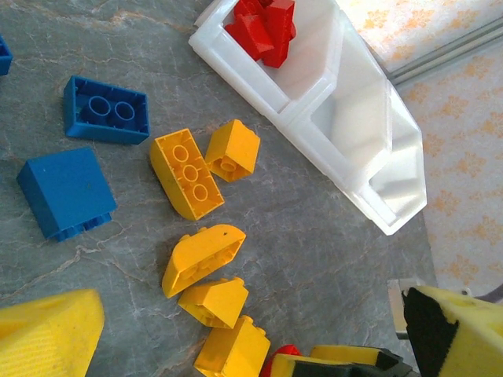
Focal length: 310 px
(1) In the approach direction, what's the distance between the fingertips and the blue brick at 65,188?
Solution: around 7.2 cm
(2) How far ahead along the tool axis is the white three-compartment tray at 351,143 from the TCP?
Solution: around 31.9 cm
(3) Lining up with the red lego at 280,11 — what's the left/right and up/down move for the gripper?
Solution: 2.8 cm right / 9.9 cm up
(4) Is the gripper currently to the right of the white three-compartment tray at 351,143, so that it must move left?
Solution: no
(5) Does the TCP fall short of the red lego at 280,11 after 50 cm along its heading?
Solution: no
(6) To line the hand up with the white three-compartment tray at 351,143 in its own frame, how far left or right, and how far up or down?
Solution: 12.9 cm right / 4.9 cm down
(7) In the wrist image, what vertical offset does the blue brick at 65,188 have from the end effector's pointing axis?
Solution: 0.3 cm up
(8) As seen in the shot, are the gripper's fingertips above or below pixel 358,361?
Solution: above
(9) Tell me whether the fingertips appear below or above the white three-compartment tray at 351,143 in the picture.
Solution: below
